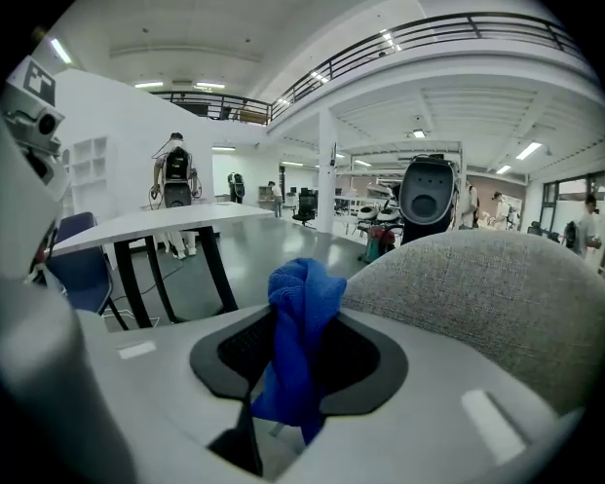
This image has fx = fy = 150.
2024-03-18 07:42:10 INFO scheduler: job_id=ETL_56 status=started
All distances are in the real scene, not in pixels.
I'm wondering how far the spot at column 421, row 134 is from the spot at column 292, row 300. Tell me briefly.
~3.98 meters
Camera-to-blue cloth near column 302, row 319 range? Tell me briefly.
0.09 meters, roughly.
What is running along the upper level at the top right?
It is a dark railing along a balcony.
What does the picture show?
A gripper's-eye fisheye view of a bright, white-walled workspace with tables, chairs and several people, and a blue cloth held in the foreground.
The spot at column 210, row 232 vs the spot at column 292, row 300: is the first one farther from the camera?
Yes
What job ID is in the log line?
ETL_56
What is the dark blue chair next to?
The dark blue chair is next to the white table with black legs.
